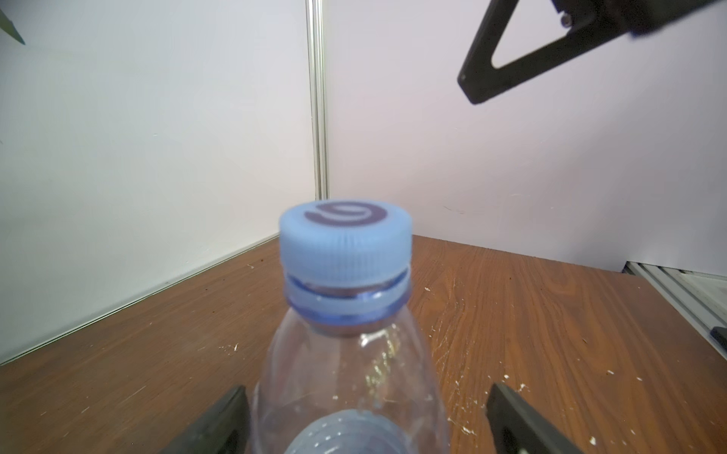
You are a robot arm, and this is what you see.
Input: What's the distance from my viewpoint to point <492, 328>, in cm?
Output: approx. 33.1 cm
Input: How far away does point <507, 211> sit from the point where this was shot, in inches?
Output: approx. 21.6 in
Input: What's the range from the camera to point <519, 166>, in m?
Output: approx. 0.513 m
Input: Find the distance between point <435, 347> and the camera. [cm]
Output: approx. 30.0 cm
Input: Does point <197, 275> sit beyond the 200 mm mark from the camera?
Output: yep
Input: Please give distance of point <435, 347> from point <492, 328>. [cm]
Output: approx. 8.9 cm
